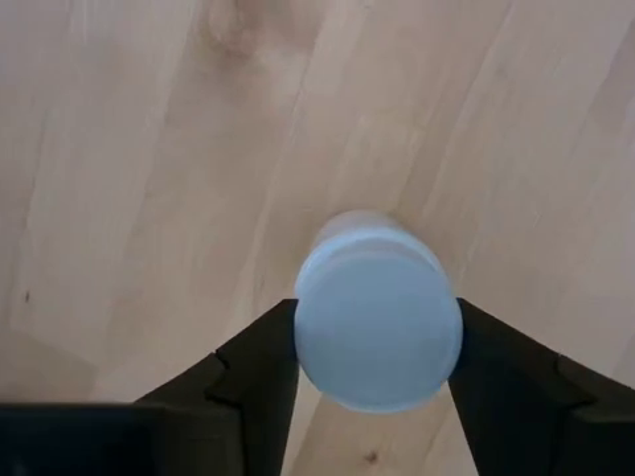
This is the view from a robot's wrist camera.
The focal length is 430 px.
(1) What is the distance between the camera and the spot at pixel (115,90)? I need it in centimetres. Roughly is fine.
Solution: The distance from the camera to the spot at pixel (115,90) is 16 centimetres.
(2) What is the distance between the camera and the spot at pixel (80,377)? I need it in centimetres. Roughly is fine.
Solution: The distance from the camera to the spot at pixel (80,377) is 18 centimetres.
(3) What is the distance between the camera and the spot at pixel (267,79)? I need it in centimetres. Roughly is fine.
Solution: The distance from the camera to the spot at pixel (267,79) is 15 centimetres.
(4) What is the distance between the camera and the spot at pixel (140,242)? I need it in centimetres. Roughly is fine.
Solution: The distance from the camera to the spot at pixel (140,242) is 17 centimetres.
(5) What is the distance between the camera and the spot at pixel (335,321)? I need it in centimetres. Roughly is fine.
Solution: The distance from the camera to the spot at pixel (335,321) is 9 centimetres.
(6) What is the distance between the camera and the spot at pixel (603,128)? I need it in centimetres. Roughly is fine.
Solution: The distance from the camera to the spot at pixel (603,128) is 14 centimetres.
